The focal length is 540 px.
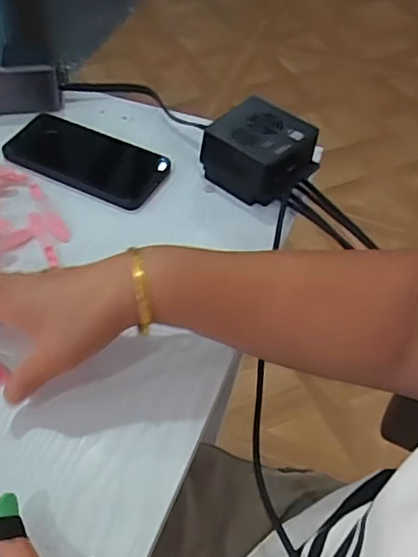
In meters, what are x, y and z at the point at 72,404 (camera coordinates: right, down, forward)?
(-0.097, 0.090, 0.365)

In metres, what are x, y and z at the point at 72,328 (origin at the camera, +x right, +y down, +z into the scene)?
(-0.089, 0.033, 0.337)

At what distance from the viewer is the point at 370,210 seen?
1878mm

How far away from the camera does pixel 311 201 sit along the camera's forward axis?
1.731 ft

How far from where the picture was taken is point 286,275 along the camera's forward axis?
1.178ft

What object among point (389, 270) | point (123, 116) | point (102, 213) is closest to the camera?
point (389, 270)

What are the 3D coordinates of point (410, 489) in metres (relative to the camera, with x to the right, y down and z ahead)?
(0.096, 0.105, 0.272)

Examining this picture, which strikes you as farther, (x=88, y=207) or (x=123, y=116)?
(x=123, y=116)

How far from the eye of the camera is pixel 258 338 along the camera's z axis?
366 mm

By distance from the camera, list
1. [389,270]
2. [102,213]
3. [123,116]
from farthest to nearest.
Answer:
[123,116]
[102,213]
[389,270]

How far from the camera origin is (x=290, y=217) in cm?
52.1

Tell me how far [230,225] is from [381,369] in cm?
20.2

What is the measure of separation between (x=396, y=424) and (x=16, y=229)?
0.379 meters

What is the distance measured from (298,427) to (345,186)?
39.10 inches

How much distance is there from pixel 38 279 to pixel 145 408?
0.117 metres

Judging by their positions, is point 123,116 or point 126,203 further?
point 123,116

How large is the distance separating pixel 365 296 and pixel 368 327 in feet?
0.064

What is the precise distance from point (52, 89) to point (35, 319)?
34.3 cm

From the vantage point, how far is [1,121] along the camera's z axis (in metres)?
0.587

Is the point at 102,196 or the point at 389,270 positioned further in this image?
the point at 102,196

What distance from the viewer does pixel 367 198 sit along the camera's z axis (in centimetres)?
189.8

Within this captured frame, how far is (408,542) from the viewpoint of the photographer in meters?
0.254

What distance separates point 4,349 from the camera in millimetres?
392
